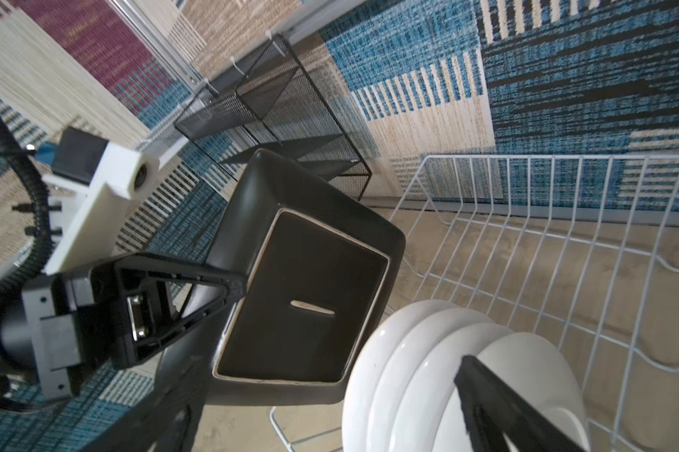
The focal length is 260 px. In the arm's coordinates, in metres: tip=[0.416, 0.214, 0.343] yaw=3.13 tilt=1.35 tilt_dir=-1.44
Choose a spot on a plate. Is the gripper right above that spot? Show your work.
Plate: pixel (453, 319)
Spot straight below the gripper: (442, 446)
Error right in the picture ≈ 0.033 m
Error up in the picture ≈ 0.081 m
Picture right, in the arm's axes = (cos(yaw), sin(yaw)) = (cos(3.13), sin(3.13)) = (-1.000, 0.012)
Picture up, in the arm's axes = (-sin(yaw), cos(yaw)) = (-0.012, -1.000)
Move = error right × picture right + error up × picture up = 0.033 × (-1.000, 0.012) + 0.081 × (-0.012, -1.000) = (-0.034, -0.081) m
Goal = tip + move = (0.416, 0.214) + (-0.034, -0.081) = (0.382, 0.133) m
Distance to move = √((-0.034)² + (-0.081)²) = 0.088 m
Lined up (within 0.02 m)? 0.088 ≥ 0.02, so no
